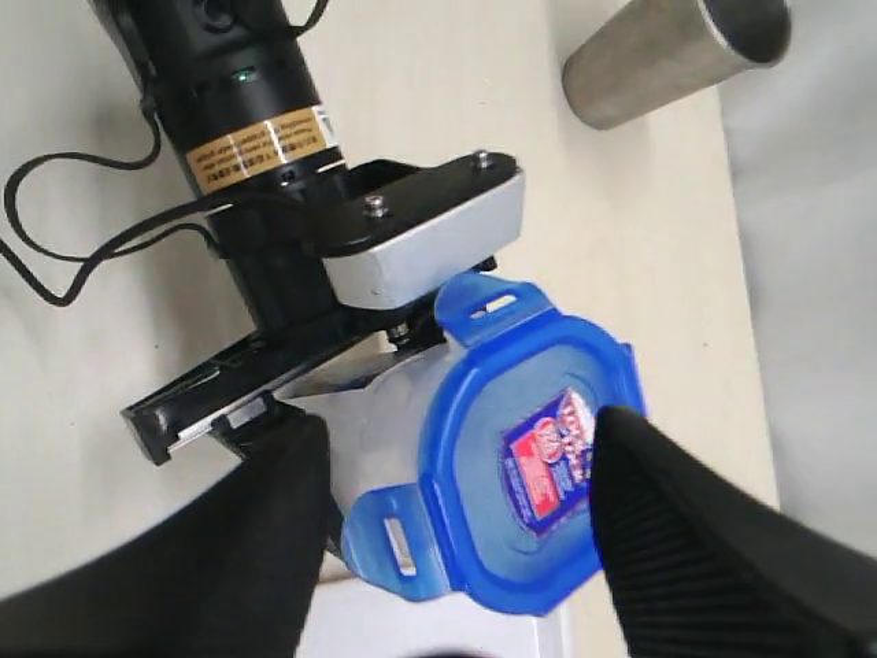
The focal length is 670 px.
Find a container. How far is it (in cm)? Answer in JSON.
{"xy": [461, 448], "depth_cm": 16.6}
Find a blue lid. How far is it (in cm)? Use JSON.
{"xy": [507, 437], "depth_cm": 17.6}
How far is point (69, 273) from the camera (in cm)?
31.0
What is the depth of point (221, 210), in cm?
22.1
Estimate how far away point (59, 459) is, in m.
0.294
